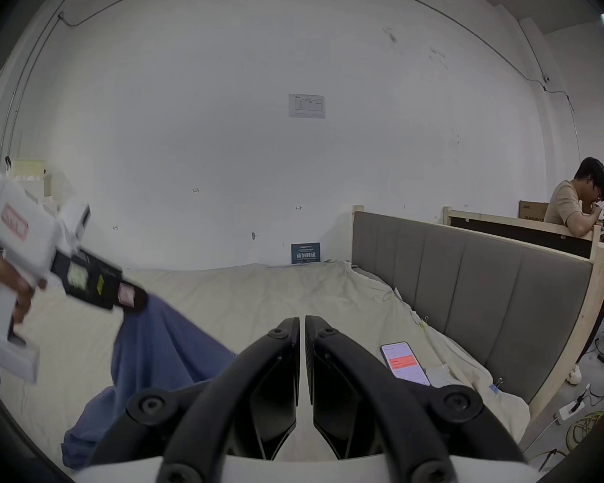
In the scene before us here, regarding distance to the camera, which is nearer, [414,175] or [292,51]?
[292,51]

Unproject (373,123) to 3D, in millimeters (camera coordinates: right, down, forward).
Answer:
(473, -773, 1183)

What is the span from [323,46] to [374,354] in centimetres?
170.4

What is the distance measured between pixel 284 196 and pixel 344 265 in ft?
1.690

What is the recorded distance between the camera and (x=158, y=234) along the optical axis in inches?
43.40

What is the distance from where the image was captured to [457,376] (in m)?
0.308

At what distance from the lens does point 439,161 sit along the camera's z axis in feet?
4.301

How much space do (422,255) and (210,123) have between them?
1.249 meters

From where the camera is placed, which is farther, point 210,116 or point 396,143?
point 396,143

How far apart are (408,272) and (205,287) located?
2.738ft

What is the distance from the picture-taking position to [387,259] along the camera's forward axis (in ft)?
2.593

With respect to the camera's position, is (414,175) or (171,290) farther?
(414,175)

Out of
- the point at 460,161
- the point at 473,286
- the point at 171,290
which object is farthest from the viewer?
the point at 460,161

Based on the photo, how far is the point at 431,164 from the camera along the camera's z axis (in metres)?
1.304

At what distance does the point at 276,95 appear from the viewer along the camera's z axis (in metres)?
1.054

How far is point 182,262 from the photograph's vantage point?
1160 millimetres

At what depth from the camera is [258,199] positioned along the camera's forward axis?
1.170 meters

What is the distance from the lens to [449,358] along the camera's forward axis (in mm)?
370

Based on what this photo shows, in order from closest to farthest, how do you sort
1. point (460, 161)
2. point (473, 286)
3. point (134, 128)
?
point (473, 286) < point (134, 128) < point (460, 161)

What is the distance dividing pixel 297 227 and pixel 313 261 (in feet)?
0.766

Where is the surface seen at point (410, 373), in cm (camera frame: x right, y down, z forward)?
(24.1, 30.5, 37.5)

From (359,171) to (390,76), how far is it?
0.823 m

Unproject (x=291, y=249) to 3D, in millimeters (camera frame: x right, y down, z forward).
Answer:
(-61, 51, 1259)
